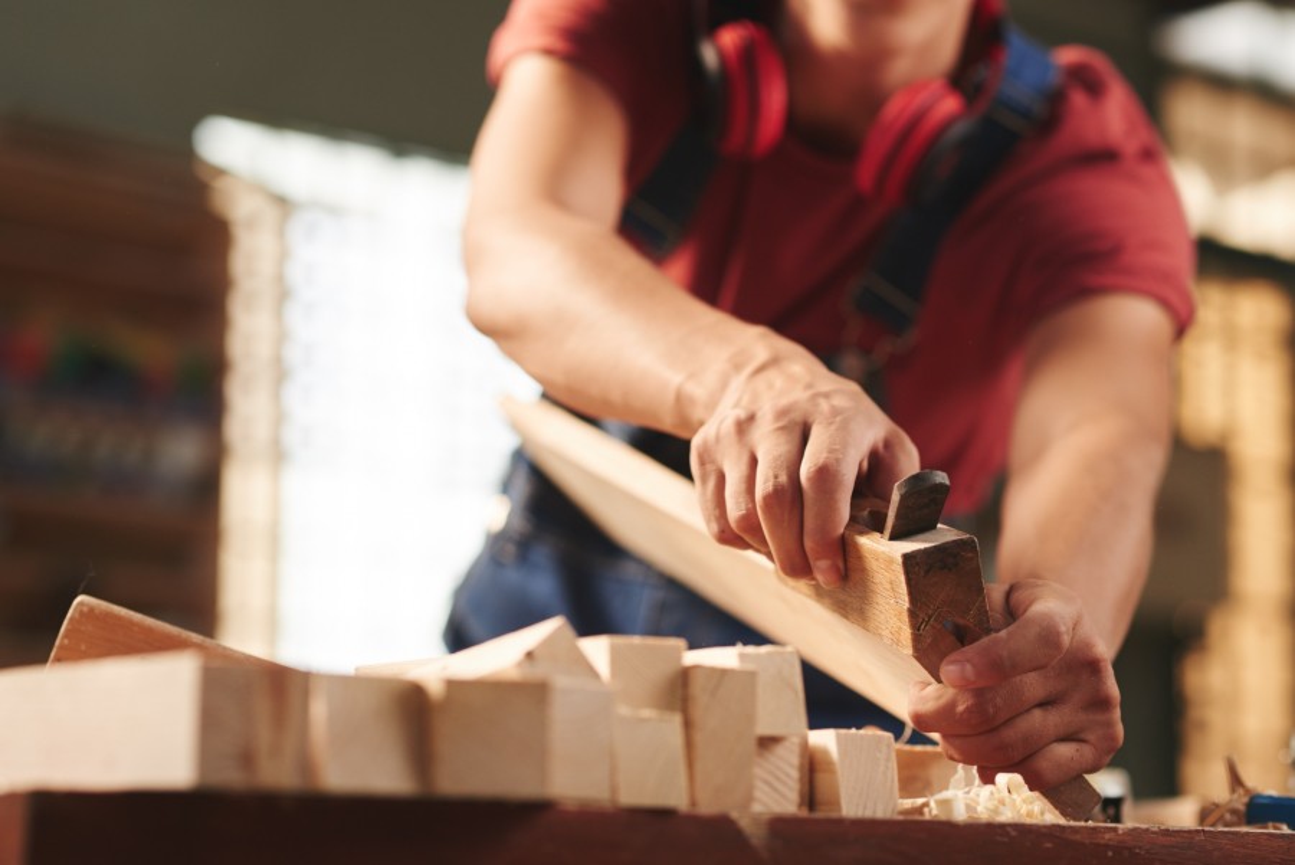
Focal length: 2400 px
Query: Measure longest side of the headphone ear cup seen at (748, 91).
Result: Approximately 0.11 m.
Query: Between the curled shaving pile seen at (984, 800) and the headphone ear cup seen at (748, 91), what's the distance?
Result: Approximately 0.67 m.
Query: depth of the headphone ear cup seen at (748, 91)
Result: Approximately 1.87 m.
